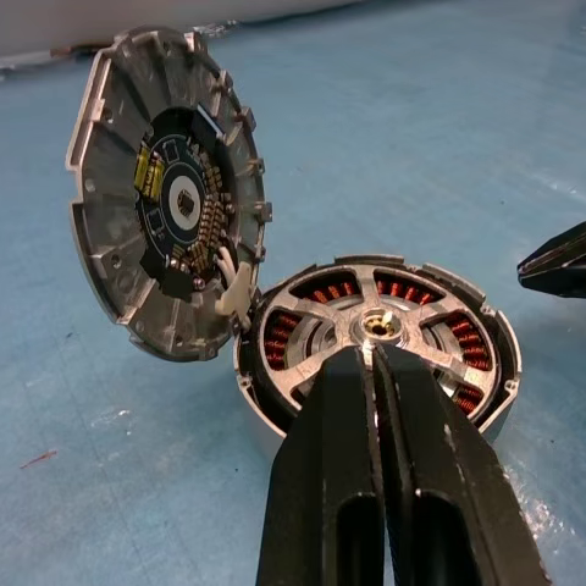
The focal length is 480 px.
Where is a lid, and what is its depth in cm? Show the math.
Position in the image: (171, 210)
Edge pixels: (157, 30), (182, 361)
Size in the image = √((182 − 157)² + (361 − 30)²) = 332 px
Physical size ≈ 8.4 cm
Depth = focal length × physical size / size in the image = 480 × 8.4 / 332 = 12.1 cm
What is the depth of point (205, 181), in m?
0.148
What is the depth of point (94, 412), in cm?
17.8
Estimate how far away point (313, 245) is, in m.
0.251
